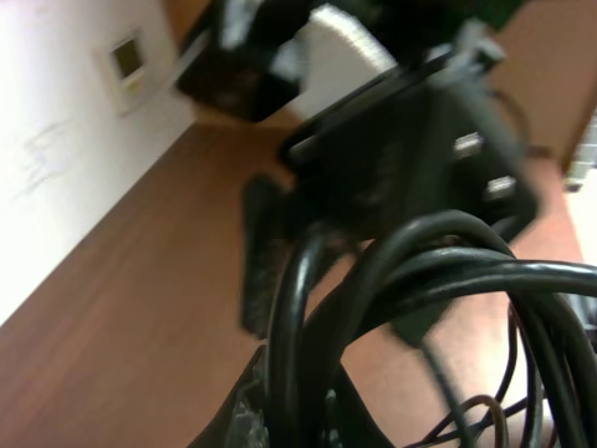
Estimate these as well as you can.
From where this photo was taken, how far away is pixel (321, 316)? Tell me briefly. Its depth is about 8.3cm.
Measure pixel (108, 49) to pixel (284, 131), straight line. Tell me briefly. About 38.8cm.
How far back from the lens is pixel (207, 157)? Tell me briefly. That's 88.4cm.
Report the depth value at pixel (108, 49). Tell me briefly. The depth is 72.2cm.
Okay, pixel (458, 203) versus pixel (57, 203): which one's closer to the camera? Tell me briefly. Pixel (458, 203) is nearer the lens.
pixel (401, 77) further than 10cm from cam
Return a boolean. True
